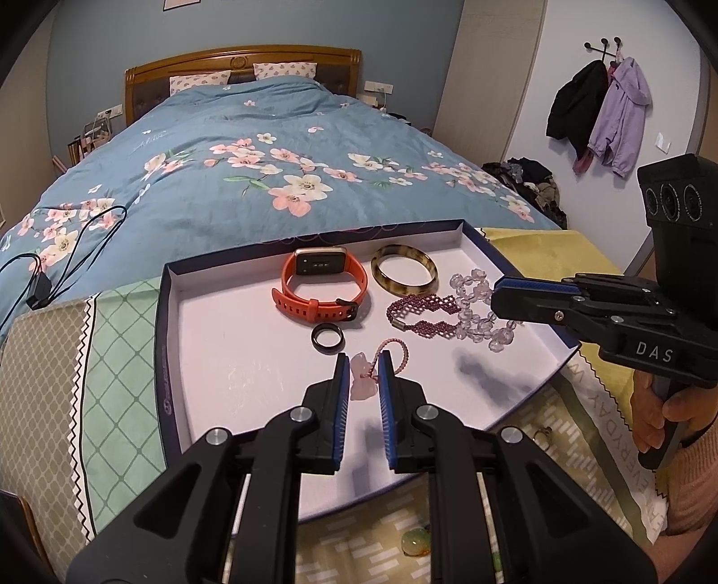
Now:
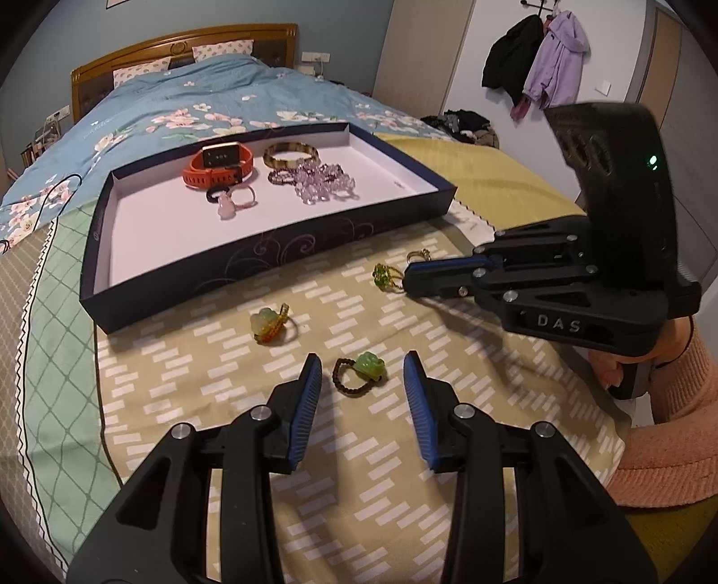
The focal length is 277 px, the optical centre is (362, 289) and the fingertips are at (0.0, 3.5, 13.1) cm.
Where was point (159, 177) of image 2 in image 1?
[233, 276]
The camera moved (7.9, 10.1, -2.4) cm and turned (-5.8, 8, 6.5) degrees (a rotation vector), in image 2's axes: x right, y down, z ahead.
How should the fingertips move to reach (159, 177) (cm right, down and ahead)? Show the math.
Match in image 1: (233, 276)
Lens distortion: too large to triangulate
Depth ≈ 21.1 cm
Right of the camera ≈ -20.9 cm
Down from the camera ≈ -11.6 cm
From the fingertips = (right, down, depth) − fingertips = (-20.9, -11.6, 21.1) − (0.0, 3.5, 13.1) = (-20.9, -15.1, 8.0) cm
Between the fingers? no
